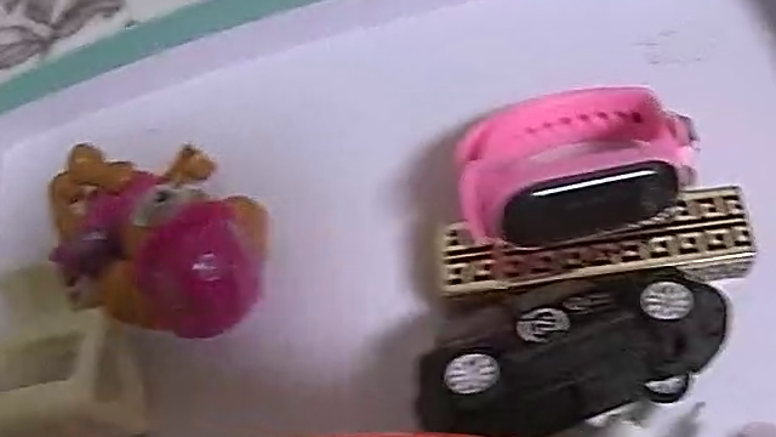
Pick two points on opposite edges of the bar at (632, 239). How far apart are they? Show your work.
Physical span ≈ 8.0 cm
Endpoints: (436, 256), (752, 230)
Apparent span = √((752 − 436)² + (256 − 230)²) = 317 px
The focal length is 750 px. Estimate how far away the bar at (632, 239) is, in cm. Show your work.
Depth = focal length × physical span / apparent span = 750 × 8.0 / 317 = 18.9 cm
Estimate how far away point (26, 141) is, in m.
0.244
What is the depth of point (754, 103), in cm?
21.0
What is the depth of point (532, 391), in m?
0.156
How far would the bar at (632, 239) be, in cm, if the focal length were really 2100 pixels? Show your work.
Depth = focal length × physical span / apparent span = 2100 × 8.0 / 317 = 53.0 cm
